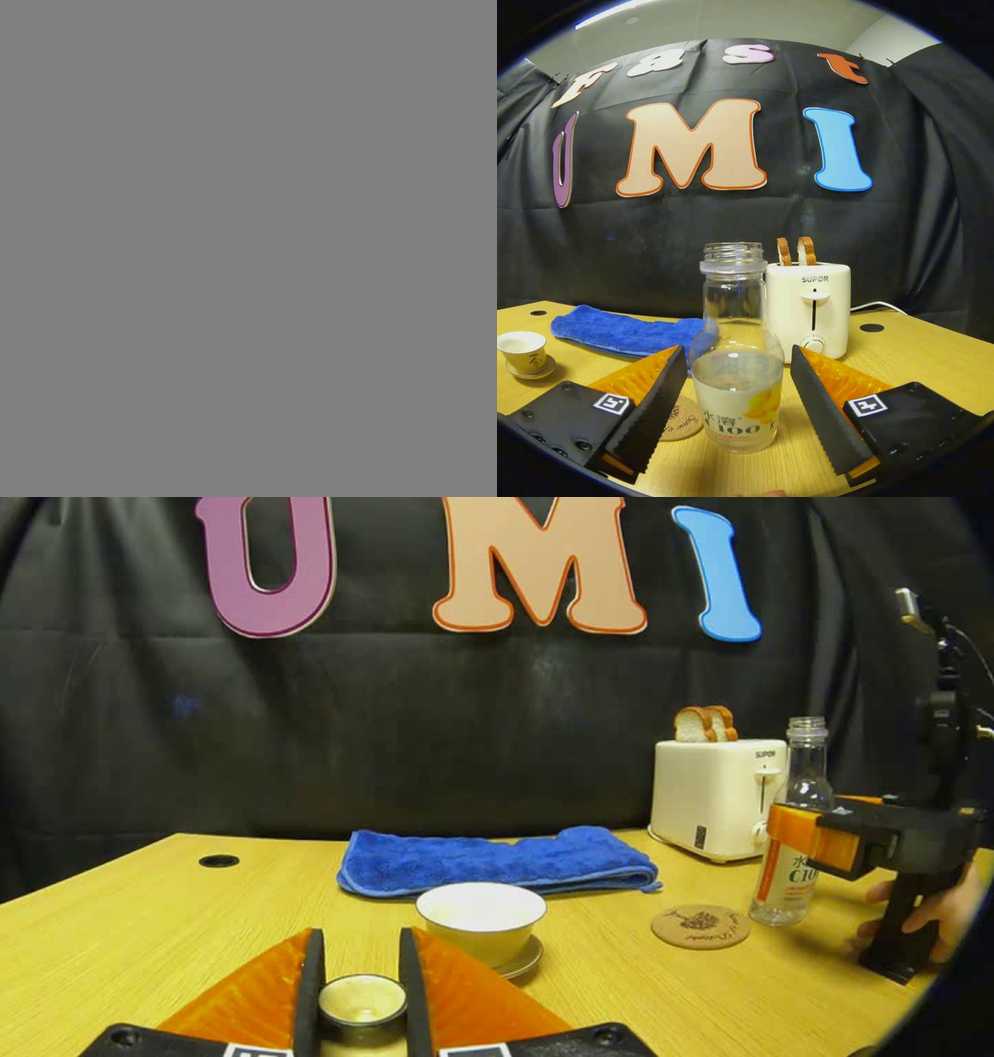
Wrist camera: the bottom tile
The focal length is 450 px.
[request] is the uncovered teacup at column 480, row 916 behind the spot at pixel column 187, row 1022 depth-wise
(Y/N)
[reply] Y
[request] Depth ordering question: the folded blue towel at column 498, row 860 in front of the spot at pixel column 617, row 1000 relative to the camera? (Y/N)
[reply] N
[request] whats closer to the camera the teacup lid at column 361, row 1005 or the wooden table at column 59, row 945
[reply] the teacup lid
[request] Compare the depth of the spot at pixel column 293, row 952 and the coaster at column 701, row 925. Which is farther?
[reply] the coaster at column 701, row 925
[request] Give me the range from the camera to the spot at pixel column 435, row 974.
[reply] 119 mm
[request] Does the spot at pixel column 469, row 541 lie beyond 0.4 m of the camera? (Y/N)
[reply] Y
